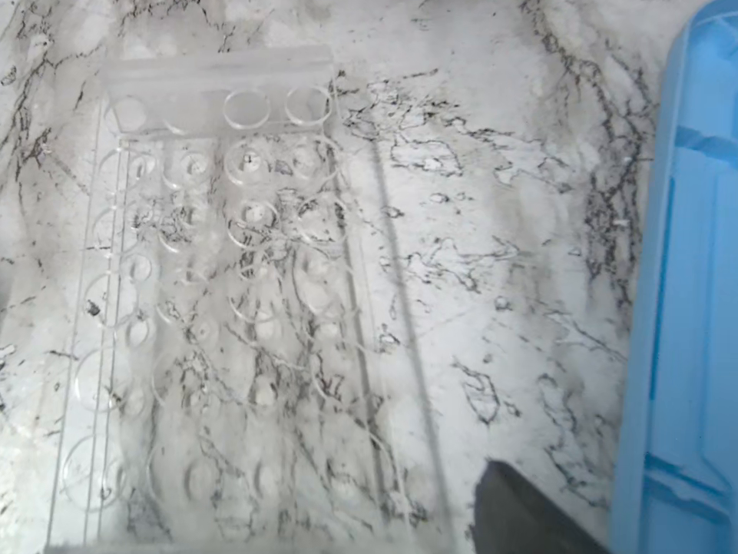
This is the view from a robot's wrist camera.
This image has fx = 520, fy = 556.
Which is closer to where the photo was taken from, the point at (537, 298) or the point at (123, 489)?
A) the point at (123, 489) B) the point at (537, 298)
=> A) the point at (123, 489)
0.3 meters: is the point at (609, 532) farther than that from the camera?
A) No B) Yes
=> A) No
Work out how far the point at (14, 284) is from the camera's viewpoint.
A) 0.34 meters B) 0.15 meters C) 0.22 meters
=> B) 0.15 meters
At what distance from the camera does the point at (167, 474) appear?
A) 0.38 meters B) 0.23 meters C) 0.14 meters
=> C) 0.14 meters
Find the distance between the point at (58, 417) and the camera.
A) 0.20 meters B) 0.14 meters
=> B) 0.14 meters
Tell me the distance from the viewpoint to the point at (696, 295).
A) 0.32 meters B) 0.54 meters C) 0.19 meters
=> C) 0.19 meters
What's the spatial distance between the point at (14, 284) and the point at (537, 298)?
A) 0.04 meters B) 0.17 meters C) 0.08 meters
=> B) 0.17 meters
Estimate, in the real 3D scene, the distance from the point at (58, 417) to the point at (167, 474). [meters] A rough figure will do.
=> 0.04 meters.
